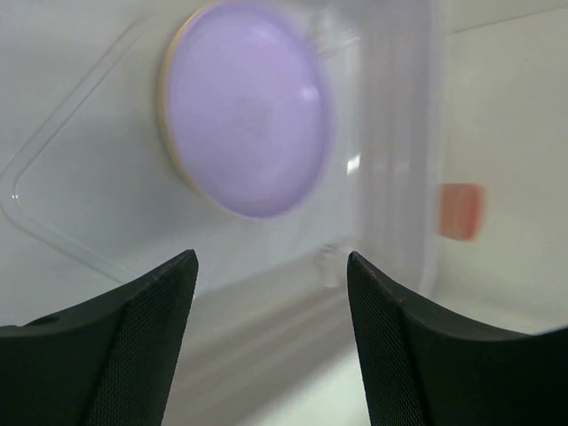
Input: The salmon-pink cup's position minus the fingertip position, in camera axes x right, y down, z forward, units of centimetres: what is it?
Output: (26.5, -2.3, 35.5)
